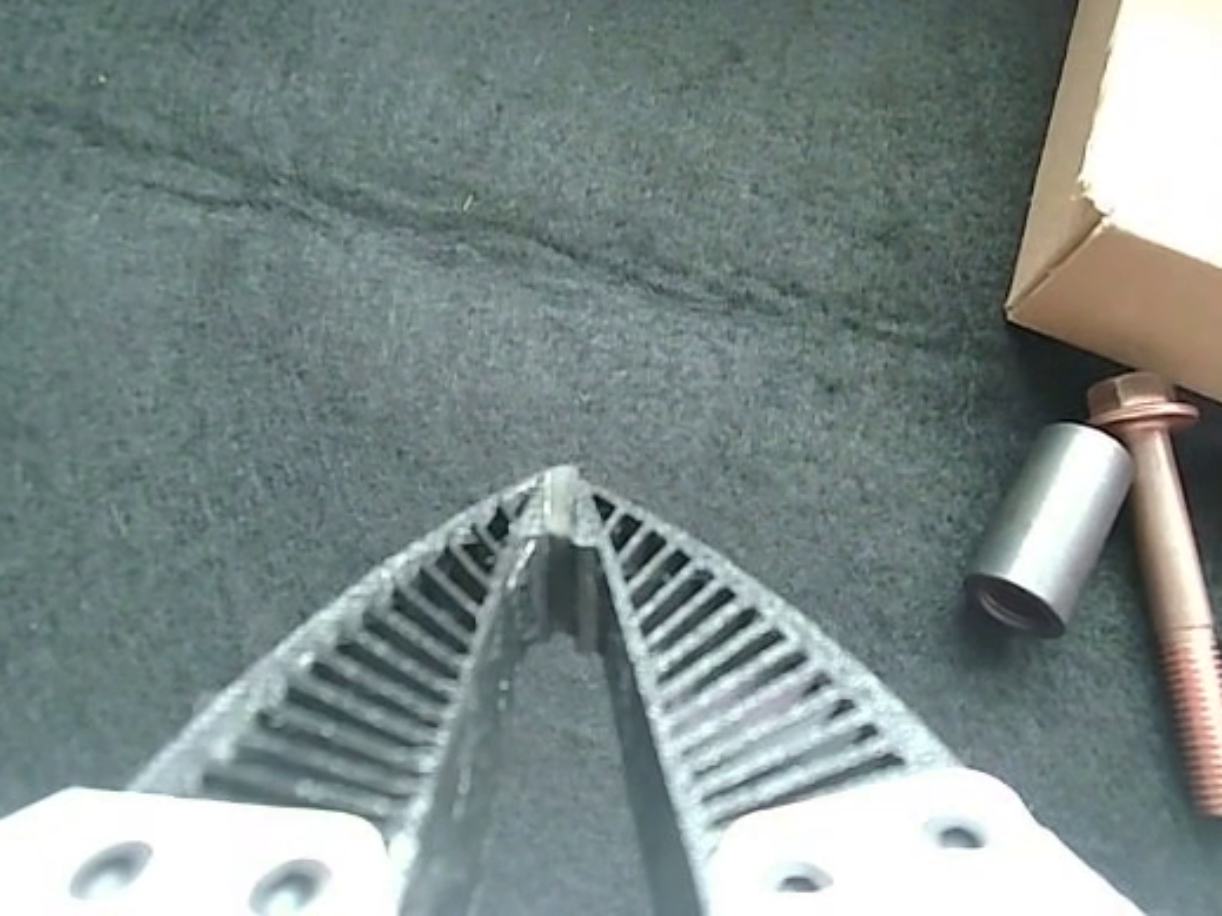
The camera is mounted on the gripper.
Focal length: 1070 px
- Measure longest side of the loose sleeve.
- Estimated 3.8 centimetres.
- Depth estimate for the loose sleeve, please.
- That's 18.0 centimetres.
